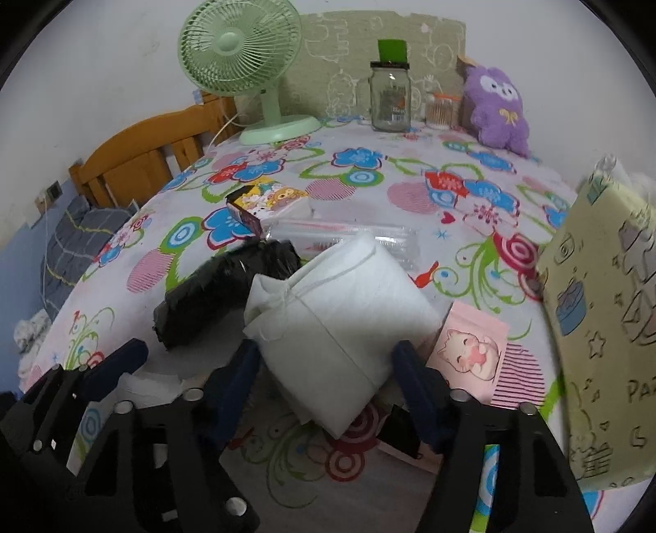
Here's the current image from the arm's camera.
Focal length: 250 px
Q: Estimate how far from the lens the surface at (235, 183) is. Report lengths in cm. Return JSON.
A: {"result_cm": 29}
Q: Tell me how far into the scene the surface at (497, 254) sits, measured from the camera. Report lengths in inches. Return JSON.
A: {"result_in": 7}
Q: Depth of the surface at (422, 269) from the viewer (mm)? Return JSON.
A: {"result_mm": 163}
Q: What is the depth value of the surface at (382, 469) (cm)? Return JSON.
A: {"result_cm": 9}
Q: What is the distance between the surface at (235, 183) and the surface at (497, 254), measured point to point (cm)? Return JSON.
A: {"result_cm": 30}
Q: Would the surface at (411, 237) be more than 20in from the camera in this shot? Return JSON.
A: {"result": false}
